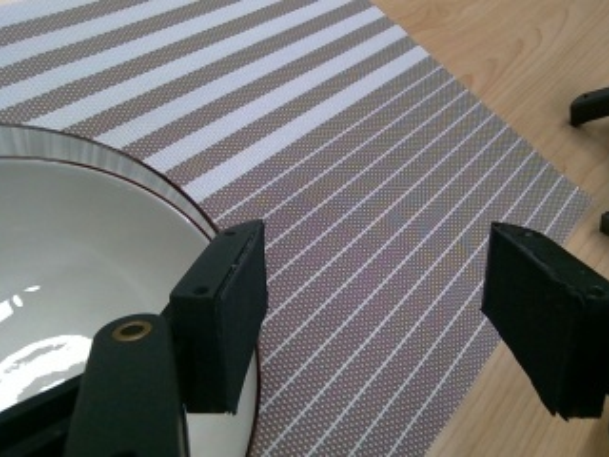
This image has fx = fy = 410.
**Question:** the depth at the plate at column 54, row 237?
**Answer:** 6.7 in

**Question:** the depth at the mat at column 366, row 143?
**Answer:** 9.4 in

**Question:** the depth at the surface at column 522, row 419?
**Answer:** 7.4 in

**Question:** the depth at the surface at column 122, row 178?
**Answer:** 6.7 in

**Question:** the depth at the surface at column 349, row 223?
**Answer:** 8.4 in

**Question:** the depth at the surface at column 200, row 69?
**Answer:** 9.3 in

